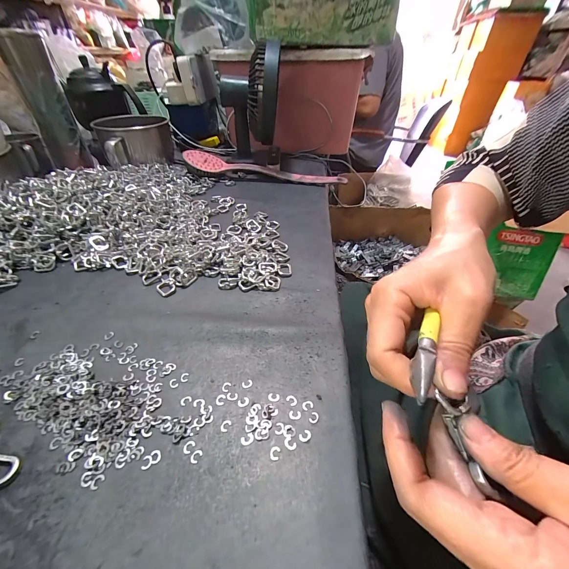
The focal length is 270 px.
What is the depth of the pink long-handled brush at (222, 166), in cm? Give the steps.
Opposite edges: (182, 154), (346, 183)
True size parallel to the image plane ≈ 33.6 cm
Size in pixels = √((346 - 182)² + (183 - 154)²) = 167 px
Depth = focal length × true size / size in pixels = 270 × 33.6 / 167 = 54.3 cm
